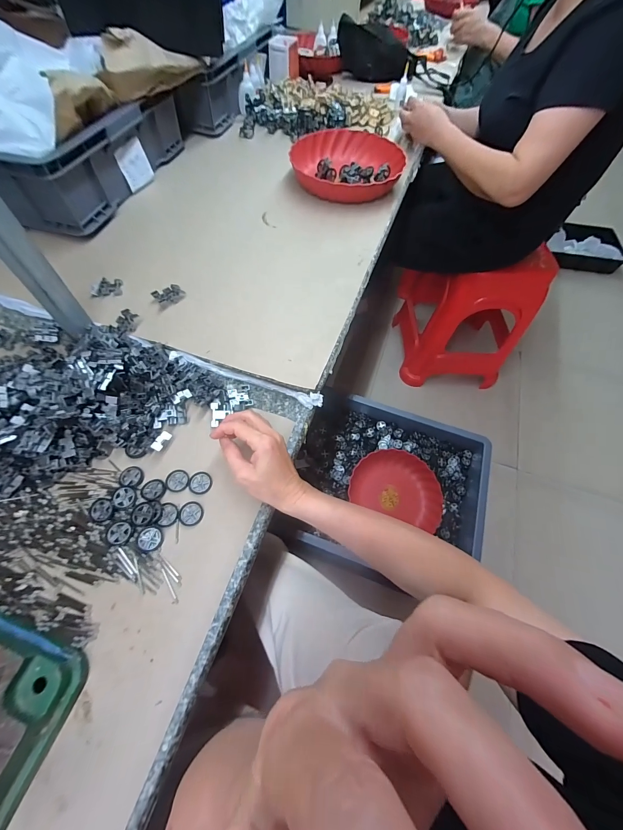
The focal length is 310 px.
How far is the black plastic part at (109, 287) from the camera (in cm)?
52.3
